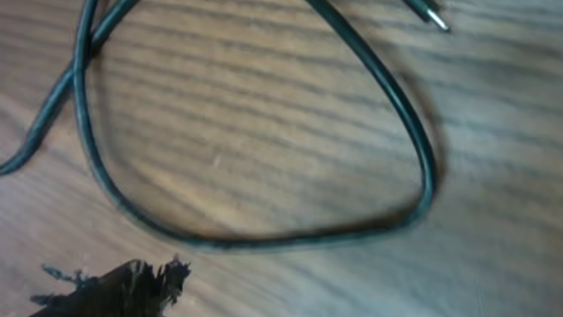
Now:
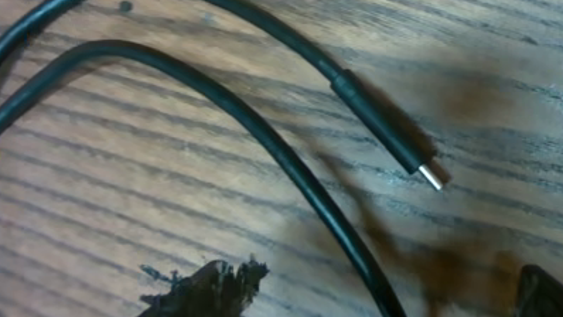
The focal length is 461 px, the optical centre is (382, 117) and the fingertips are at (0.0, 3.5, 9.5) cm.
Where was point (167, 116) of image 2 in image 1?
[236, 0]
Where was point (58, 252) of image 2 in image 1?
[163, 113]
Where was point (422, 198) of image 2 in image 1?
[434, 44]
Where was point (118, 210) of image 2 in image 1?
[204, 77]
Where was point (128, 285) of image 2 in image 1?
[215, 132]
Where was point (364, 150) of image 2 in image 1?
[388, 11]
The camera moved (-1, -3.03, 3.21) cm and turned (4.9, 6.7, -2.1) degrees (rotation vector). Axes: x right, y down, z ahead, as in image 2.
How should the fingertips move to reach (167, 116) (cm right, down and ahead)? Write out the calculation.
In image 1: (236, 0)
Lens distortion: small
Without the rotation = (236, 0) rotated by (-4.9, -6.7, 2.1) degrees = (181, 31)
Parallax in y = 31 − 116 = -85 px
Pixels from centre = 31 − 117 = -86 px
Depth = (focal length × move down − pixels from centre × move ahead) / parallax = (461 × (-3.03) − (-86) × 3.21) / (-85) = (-1396.83 − (-276.06)) / (-85) = -1120.77 / (-85) = 13.2 cm
Right of the camera = (x − centre x) × depth / focal length = (167 − 382) × 13.2 / 461 = -6.2 cm
Down from the camera = (y − centre y) × depth / focal length = (116 − 117) × 13.2 / 461 = 0.0 cm
Offset = (right, down, depth) − fingertips = (-6.2, 0.0, 13.2) − (0.0, 3.5, 9.5) = (-6.2, -3.5, 3.7) cm
Between the fingers? no
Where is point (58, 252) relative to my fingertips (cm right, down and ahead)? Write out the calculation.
In image 1: (163, 113)
Lens distortion: small
Without the rotation = (163, 113) rotated by (-4.9, -6.7, 2.1) degrees = (92, 144)
Parallax in y = 144 − 252 = -108 px
Pixels from centre = 144 − 117 = 27 px
Depth = (focal length × move down − pixels from centre × move ahead) / parallax = (461 × (-3.03) − 27 × 3.21) / (-108) = (-1396.83 − 86.67) / (-108) = -1483.5 / (-108) = 13.7 cm
Right of the camera = (x − centre x) × depth / focal length = (58 − 382) × 13.7 / 461 = -9.6 cm
Down from the camera = (y − centre y) × depth / focal length = (252 − 117) × 13.7 / 461 = 4.0 cm
Offset = (right, down, depth) − fingertips = (-9.6, 4.0, 13.7) − (0.0, 3.5, 9.5) = (-9.6, 0.5, 4.2) cm
Between the fingers? no
